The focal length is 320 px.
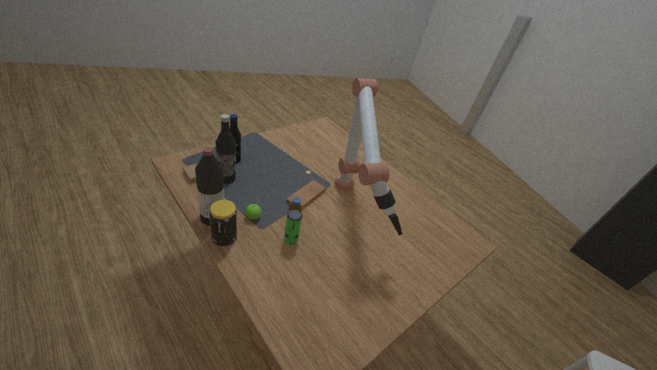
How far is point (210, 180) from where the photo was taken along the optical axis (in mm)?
1046

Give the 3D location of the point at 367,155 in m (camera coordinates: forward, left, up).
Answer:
(1.036, -0.127, 0.096)

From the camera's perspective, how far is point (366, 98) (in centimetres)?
116.8

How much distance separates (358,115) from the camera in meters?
1.270

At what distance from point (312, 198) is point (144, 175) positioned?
1.505 metres

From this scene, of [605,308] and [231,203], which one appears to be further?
[605,308]

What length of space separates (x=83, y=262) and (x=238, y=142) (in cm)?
110.2

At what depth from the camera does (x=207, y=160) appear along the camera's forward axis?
102.1 cm

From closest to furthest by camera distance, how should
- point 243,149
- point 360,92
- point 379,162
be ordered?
point 379,162 < point 360,92 < point 243,149

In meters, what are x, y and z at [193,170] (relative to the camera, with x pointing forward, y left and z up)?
(1.348, 0.568, 0.060)

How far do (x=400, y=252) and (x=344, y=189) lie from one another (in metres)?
0.381

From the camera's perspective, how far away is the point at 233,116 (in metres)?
1.342

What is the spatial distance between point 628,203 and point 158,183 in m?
3.125

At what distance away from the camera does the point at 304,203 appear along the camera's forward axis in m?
1.325

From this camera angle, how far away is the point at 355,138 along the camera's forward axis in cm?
132.4

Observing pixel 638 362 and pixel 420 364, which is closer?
pixel 420 364

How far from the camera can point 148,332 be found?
1.480 m
